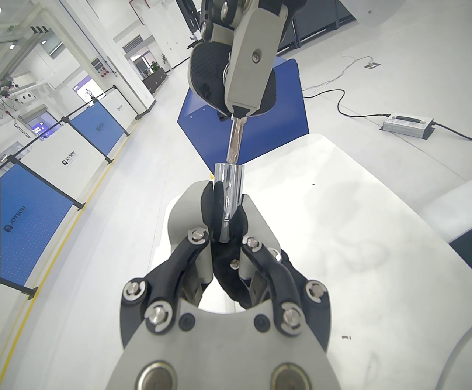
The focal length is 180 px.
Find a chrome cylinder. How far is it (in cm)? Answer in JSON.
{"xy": [228, 175], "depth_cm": 10.7}
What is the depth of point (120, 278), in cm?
142.7
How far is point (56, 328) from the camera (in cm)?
138.7
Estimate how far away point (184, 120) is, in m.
0.59
